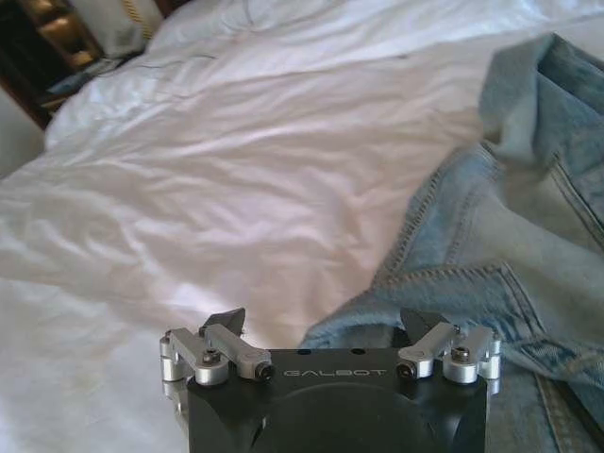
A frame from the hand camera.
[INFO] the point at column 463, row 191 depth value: 358 millimetres.
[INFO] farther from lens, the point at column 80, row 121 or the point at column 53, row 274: The point at column 80, row 121.
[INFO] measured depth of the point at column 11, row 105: 2447 millimetres.
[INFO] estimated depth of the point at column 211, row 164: 598 millimetres.
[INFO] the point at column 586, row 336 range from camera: 212 millimetres.
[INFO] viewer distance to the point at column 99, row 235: 564 millimetres.
